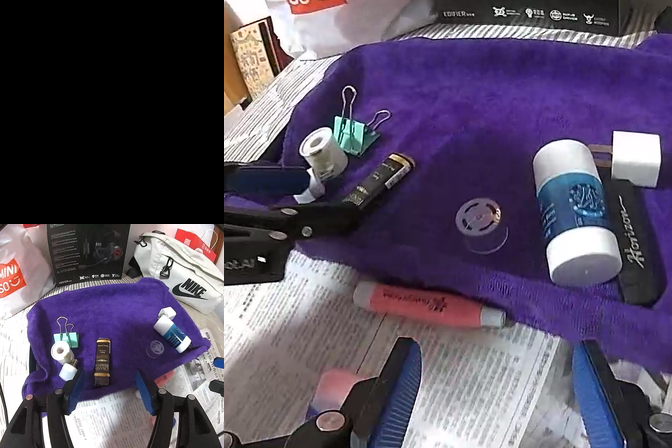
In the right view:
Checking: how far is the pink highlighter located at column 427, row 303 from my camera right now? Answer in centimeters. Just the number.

20.2

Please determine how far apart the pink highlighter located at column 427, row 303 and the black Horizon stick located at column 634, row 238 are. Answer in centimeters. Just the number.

11.5

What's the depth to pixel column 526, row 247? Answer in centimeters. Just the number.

21.3

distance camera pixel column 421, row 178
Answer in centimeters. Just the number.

26.7

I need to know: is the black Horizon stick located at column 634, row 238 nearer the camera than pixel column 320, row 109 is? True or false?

true

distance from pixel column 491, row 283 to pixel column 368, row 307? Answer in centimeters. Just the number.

8.1

